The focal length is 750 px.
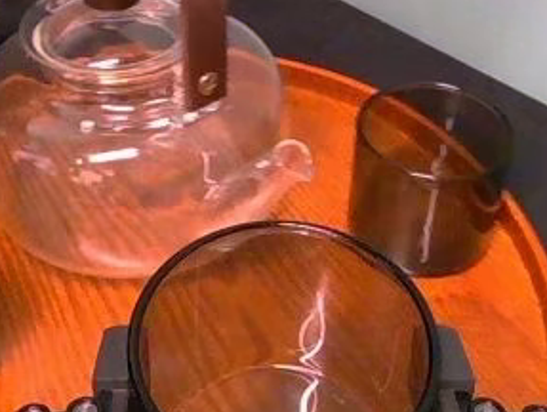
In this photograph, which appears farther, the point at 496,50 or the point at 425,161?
the point at 496,50

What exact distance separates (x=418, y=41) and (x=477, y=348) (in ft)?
0.810

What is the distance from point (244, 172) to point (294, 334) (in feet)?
0.349

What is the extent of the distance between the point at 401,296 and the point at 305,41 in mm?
333

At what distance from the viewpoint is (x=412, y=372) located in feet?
0.590

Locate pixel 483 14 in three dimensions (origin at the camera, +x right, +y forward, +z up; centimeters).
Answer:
(13.1, 46.3, 12.0)

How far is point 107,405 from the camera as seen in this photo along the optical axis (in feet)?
0.532

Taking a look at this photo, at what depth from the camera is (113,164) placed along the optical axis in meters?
0.289

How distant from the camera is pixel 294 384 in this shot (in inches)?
8.10

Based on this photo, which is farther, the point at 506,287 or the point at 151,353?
the point at 506,287

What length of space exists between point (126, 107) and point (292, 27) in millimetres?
240

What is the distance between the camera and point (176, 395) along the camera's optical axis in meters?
0.192

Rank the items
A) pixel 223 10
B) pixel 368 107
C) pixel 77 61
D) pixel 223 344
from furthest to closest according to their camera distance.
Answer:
pixel 368 107 → pixel 77 61 → pixel 223 10 → pixel 223 344

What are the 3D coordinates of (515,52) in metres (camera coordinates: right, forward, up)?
(0.149, 0.458, 0.095)

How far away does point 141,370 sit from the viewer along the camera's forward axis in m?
0.167

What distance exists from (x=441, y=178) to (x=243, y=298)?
13.0 centimetres

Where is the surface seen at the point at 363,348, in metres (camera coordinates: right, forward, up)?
(0.022, 0.195, -0.035)

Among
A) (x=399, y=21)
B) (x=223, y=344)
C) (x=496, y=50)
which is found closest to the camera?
(x=223, y=344)

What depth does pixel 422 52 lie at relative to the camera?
1.575 feet

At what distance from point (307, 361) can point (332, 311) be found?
19mm

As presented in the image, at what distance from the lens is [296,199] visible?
0.372 m

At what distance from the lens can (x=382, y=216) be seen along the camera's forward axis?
32.8 centimetres

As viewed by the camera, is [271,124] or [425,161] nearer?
[271,124]
